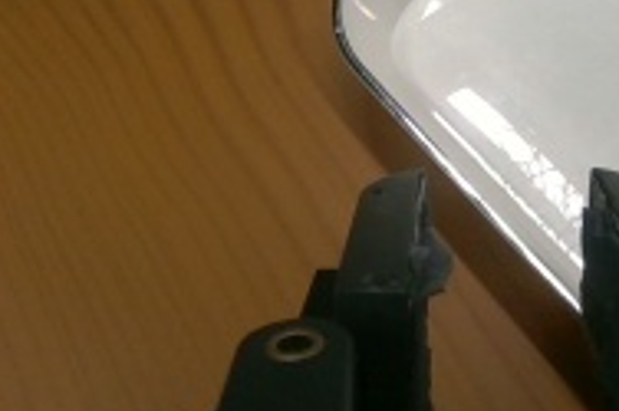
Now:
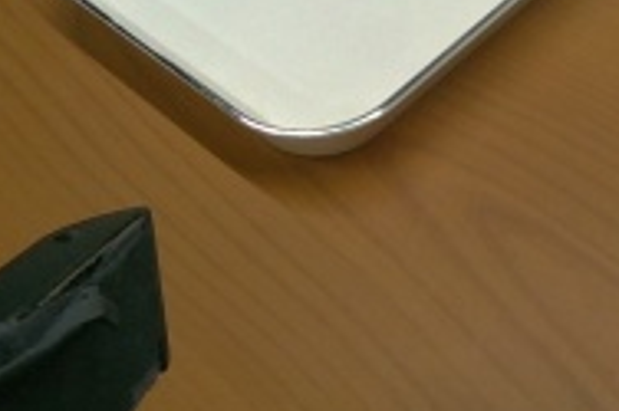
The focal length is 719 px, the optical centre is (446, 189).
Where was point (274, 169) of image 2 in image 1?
out of view
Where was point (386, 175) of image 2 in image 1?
out of view
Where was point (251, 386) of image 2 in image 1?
out of view
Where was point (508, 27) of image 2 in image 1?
out of view
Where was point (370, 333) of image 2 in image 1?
out of view
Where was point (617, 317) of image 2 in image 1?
out of view
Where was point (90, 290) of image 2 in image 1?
on the gripper
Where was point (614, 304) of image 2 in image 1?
out of view
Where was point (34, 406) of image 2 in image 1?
on the gripper
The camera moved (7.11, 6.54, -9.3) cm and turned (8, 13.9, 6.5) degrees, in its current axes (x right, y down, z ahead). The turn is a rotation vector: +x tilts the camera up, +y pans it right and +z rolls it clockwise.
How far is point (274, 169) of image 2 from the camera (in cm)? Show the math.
Same point in image 1: out of view, so can't triangulate
Depth ≈ 20.9 cm
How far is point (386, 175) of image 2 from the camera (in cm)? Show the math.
Same point in image 1: out of view, so can't triangulate
Depth ≈ 20.6 cm
